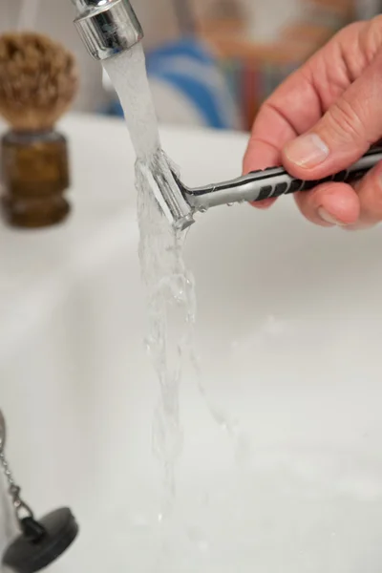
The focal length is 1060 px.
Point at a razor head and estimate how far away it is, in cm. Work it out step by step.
Position in the image: (170, 196)
Edge pixels: (152, 164), (187, 227)
Span in the image = sqrt((187 - 152)^2 + (227 - 164)^2) = 72 px
Physical span ≈ 2.9 cm
Distance from the camera = focal length * physical span / span in the image = 1060 * 2.9 / 72 = 42.7 cm
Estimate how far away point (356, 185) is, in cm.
48.1
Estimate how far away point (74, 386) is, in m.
0.51
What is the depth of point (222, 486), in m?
0.55
